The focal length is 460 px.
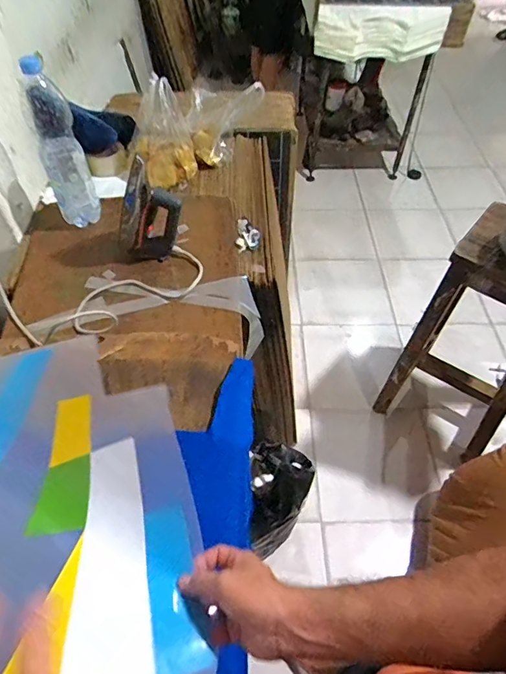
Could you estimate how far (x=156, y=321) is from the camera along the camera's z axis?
0.89 meters

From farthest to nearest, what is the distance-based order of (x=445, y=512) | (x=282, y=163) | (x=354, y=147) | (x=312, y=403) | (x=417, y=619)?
(x=354, y=147), (x=312, y=403), (x=282, y=163), (x=445, y=512), (x=417, y=619)

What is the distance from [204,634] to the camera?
458mm

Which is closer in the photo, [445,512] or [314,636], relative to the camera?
[314,636]

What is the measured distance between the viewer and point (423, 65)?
2.18m

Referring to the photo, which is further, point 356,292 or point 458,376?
point 356,292

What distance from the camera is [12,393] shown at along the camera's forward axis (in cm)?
54.4

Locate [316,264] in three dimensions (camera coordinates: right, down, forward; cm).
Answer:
(29.5, -33.7, 213.7)

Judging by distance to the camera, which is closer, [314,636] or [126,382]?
[314,636]

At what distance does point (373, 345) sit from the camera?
75.55 inches

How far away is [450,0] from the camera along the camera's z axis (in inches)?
68.29

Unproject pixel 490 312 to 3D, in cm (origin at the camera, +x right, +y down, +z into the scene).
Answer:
(96.4, -10.1, 187.6)

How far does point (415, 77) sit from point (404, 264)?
957 millimetres

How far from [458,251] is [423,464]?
0.81m

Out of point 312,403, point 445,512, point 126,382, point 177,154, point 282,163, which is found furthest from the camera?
point 312,403

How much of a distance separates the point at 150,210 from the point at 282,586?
0.73 meters

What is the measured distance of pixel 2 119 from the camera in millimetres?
979

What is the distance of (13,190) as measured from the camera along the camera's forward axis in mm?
1022

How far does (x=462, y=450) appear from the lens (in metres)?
1.60

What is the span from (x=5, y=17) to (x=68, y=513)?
1492mm

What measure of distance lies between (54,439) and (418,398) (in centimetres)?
147.8

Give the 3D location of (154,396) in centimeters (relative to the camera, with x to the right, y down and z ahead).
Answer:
(-11.0, 6.6, 51.6)

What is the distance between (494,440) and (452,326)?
514 millimetres
